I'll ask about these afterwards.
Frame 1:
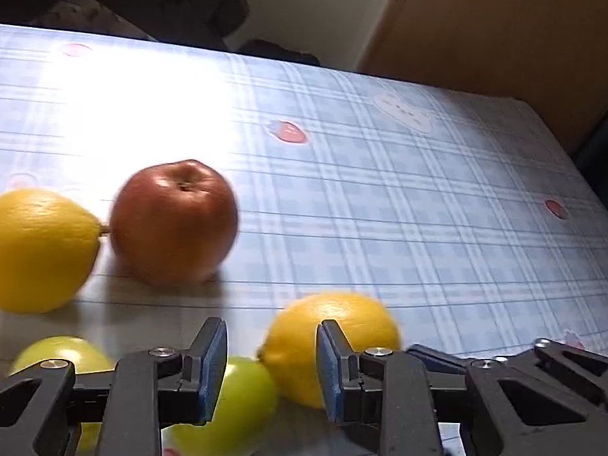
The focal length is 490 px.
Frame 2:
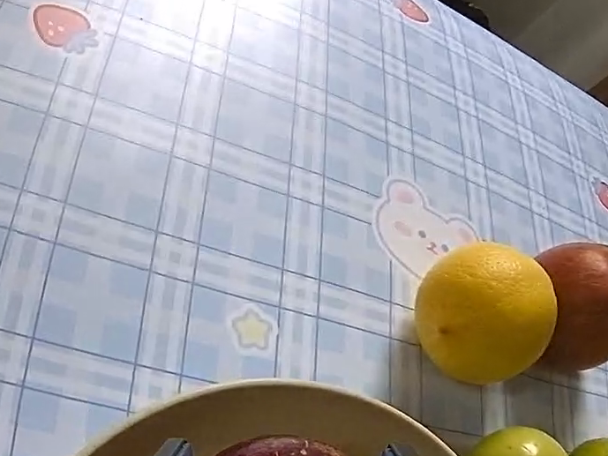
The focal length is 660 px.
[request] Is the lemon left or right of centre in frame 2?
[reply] Right
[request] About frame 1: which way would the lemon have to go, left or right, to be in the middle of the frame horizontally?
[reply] Right
